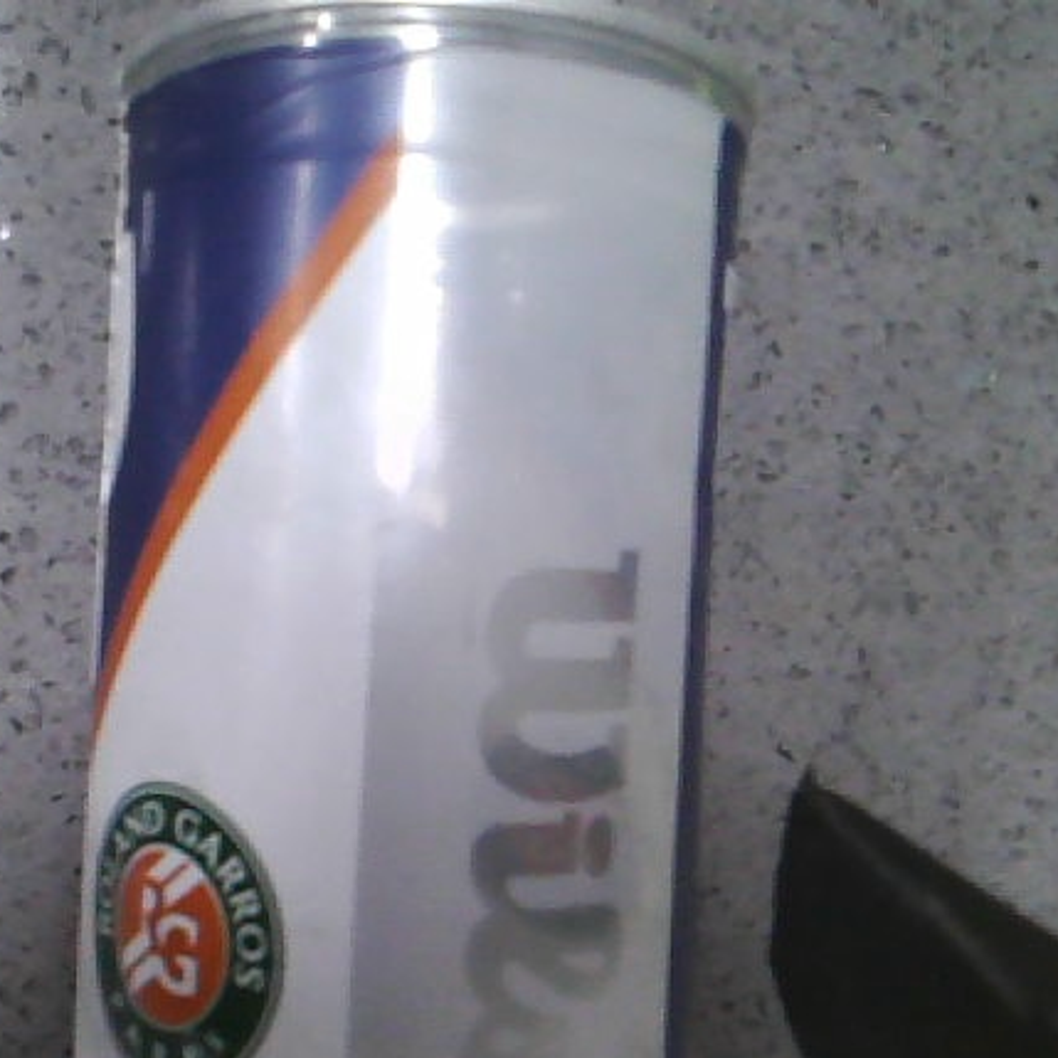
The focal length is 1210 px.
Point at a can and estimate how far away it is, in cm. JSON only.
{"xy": [405, 492], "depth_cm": 9.5}
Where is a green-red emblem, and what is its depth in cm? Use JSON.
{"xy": [188, 938], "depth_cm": 10.0}
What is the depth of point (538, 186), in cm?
9.6
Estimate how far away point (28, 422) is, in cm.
17.7
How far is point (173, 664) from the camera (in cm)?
9.9
